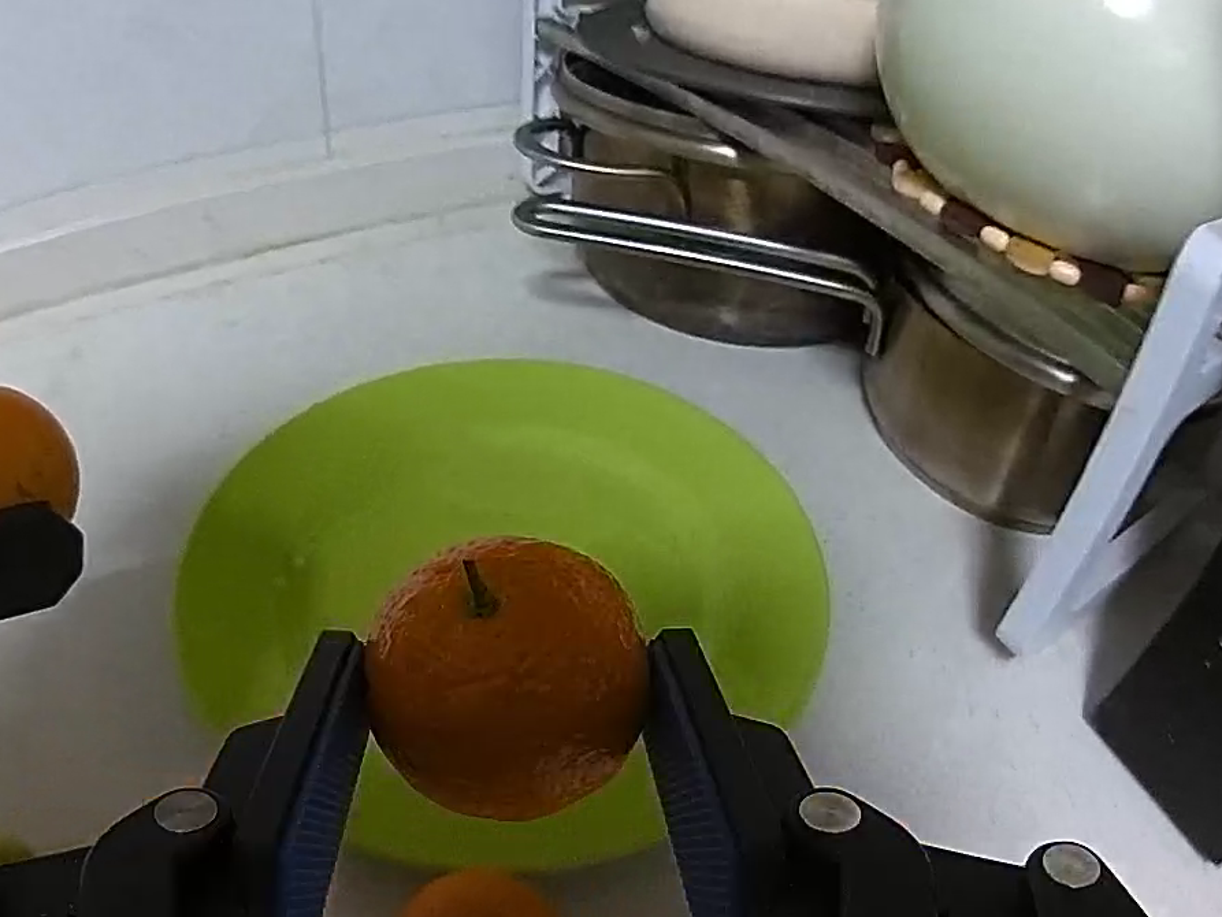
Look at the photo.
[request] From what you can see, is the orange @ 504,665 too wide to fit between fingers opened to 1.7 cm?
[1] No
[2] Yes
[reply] 2
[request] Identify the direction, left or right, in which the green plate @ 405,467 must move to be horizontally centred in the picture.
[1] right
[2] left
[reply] 1
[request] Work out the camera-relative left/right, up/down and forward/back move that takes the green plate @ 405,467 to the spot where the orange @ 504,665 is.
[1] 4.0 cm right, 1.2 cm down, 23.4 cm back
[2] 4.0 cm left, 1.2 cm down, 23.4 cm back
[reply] 1
